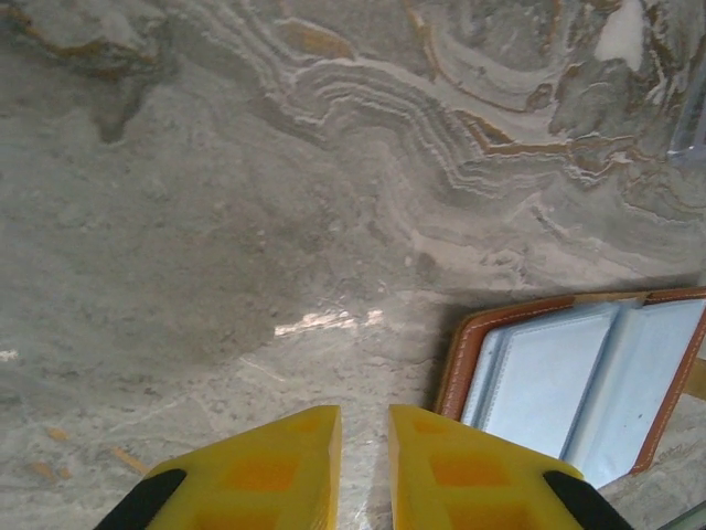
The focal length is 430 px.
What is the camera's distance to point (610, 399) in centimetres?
17.2

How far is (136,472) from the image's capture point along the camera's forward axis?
0.334ft

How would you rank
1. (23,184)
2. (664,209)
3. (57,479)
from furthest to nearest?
(664,209) → (57,479) → (23,184)

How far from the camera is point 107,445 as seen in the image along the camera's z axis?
9.6 centimetres

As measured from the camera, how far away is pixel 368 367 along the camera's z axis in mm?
124

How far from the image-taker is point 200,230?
0.088 metres

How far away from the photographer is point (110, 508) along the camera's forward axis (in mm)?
102

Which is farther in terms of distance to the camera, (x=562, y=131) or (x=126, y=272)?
(x=562, y=131)

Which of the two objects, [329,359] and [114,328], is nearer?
[114,328]

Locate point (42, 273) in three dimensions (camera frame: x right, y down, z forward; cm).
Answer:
(-5.8, 0.1, 7.8)

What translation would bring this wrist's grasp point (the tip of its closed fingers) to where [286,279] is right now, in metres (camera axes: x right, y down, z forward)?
(-0.018, -0.032, 0.009)

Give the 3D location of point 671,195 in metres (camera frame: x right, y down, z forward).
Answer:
(0.119, -0.027, 0.163)

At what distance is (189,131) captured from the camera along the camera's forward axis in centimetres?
8.1

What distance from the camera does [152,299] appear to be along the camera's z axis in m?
0.089

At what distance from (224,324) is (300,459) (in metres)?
0.042

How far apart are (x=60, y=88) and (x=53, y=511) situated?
3.54 inches

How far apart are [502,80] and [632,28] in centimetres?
4.9

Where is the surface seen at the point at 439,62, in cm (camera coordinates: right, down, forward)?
(1.9, -4.7, 9.9)

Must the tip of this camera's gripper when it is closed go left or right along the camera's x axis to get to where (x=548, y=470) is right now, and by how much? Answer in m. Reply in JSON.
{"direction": "right", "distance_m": 0.026}

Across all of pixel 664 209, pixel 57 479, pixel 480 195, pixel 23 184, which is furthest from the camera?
pixel 664 209

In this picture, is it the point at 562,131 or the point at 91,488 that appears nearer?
the point at 91,488

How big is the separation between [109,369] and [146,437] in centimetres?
2.1

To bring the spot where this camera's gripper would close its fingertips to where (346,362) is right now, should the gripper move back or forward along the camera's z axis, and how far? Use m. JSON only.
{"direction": "forward", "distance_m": 0.027}

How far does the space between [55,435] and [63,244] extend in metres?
0.043

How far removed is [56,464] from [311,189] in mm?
81

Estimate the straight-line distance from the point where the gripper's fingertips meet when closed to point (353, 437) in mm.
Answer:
43

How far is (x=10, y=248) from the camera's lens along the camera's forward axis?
7.4 cm
